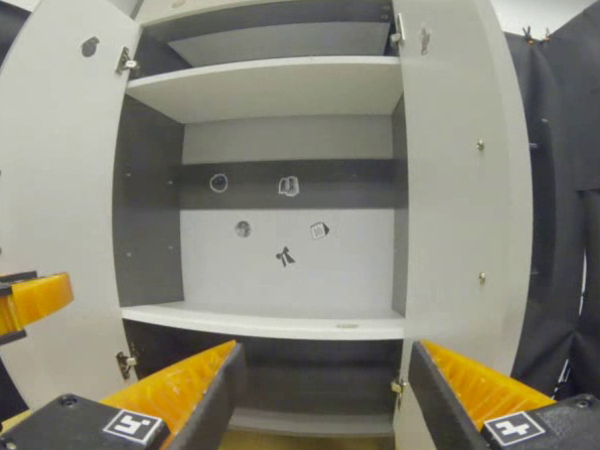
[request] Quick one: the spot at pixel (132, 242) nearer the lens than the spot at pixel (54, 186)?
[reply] no
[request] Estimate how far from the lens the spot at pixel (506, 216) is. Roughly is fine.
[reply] Depth: 15 cm.
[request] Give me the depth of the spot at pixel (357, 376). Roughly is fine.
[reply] 65 cm or so.
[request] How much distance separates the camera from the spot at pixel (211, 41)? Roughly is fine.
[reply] Its depth is about 55 cm.
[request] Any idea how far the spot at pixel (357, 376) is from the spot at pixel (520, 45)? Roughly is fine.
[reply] 141 cm
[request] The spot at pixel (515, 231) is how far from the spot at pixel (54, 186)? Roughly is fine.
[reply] Straight line: 53 cm.
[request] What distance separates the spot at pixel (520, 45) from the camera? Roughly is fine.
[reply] Maybe 85 cm.
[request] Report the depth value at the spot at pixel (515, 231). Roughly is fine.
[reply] That's 15 cm.
